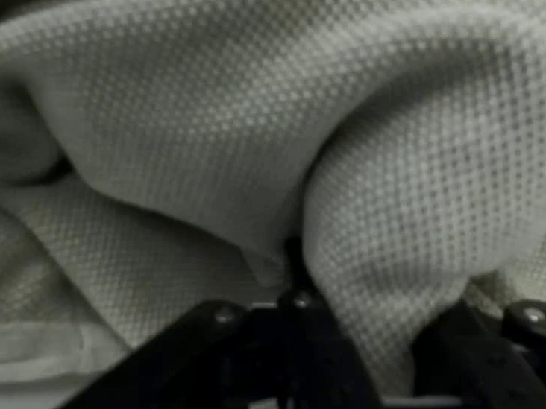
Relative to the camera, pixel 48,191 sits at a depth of 0.16 m.
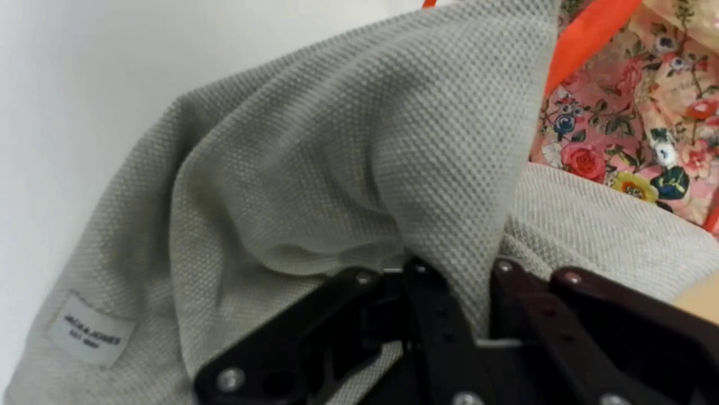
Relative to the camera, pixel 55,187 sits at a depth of 0.20 m.
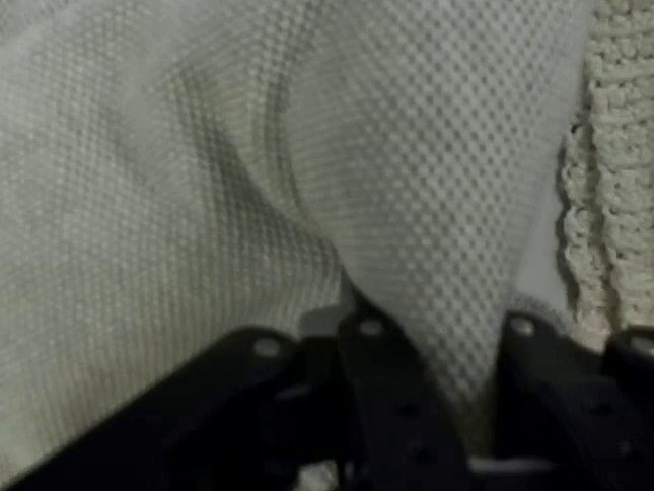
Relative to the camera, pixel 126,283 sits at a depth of 0.18 m.
